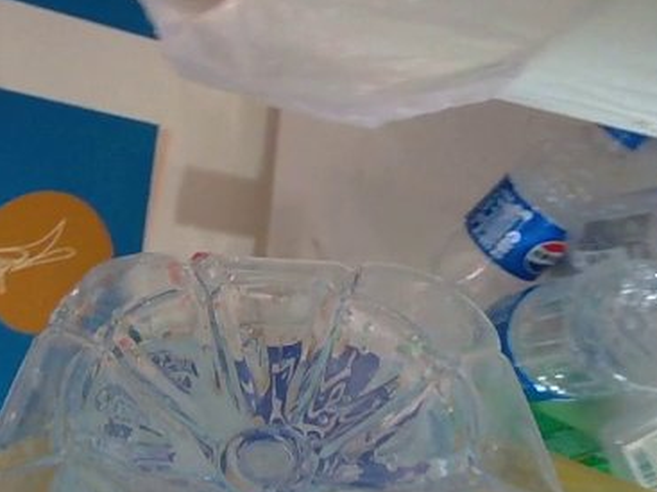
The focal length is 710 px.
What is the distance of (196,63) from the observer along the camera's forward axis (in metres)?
0.21

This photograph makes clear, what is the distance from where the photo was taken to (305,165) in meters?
0.78

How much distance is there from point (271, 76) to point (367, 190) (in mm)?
481

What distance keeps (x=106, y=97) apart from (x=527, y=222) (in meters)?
0.57

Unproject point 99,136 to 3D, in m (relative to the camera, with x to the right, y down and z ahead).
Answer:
(-0.271, -0.129, 0.804)

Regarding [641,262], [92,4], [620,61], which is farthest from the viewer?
[92,4]

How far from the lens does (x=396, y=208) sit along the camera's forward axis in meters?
0.62

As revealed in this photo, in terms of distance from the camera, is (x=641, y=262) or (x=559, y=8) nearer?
(x=559, y=8)

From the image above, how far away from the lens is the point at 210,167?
0.88m

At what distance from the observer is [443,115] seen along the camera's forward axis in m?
0.58

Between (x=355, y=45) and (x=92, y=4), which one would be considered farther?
(x=92, y=4)

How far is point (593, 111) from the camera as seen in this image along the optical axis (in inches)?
10.14

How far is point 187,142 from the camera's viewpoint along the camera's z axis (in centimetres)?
86.4

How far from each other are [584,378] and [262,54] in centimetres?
24.3

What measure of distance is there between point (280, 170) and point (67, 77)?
27.3 centimetres

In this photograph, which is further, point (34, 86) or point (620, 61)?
point (34, 86)

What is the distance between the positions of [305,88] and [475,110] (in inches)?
15.44

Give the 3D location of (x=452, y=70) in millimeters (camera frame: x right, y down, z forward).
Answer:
(29, -41, 168)

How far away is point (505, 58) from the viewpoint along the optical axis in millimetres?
167

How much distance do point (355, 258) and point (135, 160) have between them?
0.33 metres

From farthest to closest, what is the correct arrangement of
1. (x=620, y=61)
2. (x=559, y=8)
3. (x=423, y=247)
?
(x=423, y=247) → (x=620, y=61) → (x=559, y=8)

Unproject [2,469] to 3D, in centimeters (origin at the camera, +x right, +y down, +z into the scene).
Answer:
(-3.6, 2.5, 7.5)

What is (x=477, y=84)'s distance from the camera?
0.19 metres
